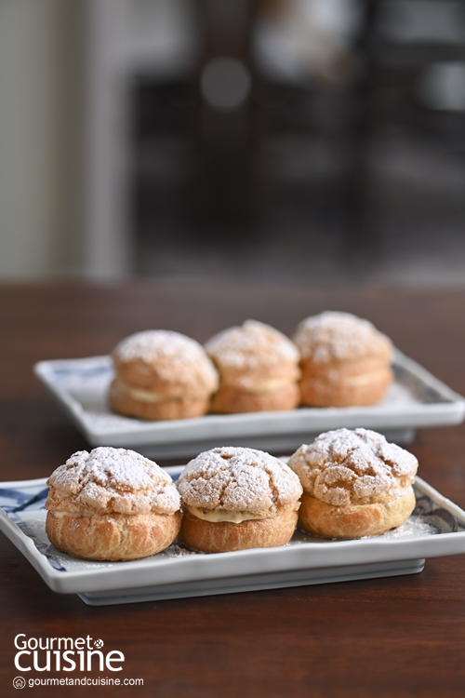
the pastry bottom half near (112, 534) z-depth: 676 mm.
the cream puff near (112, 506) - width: 60 mm.
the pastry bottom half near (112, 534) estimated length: 59 mm.
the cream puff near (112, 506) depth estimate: 679 mm.
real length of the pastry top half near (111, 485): 59 mm.
